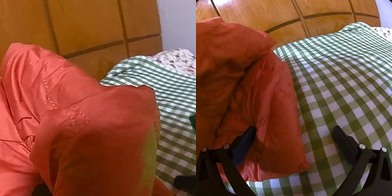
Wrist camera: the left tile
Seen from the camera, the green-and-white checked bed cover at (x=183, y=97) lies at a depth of nineteen inches.
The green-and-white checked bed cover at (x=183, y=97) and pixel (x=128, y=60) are thirteen inches apart.
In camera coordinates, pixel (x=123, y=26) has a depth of thirty-one inches.
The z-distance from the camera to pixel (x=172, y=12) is thirty-seven inches.
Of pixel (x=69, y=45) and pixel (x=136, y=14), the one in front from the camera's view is pixel (x=69, y=45).
